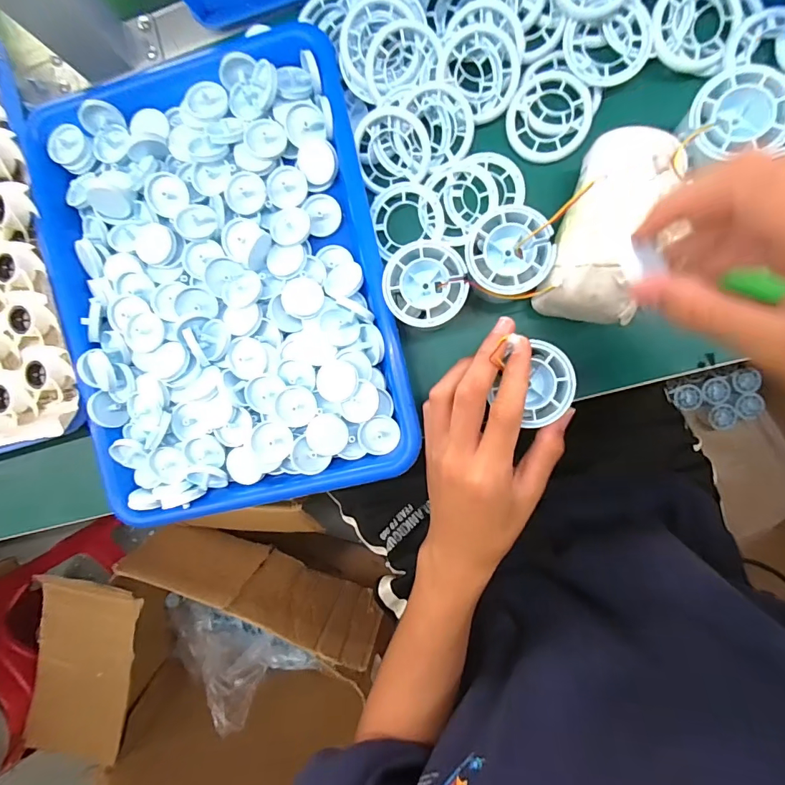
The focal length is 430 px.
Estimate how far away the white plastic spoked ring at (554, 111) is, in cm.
30.8
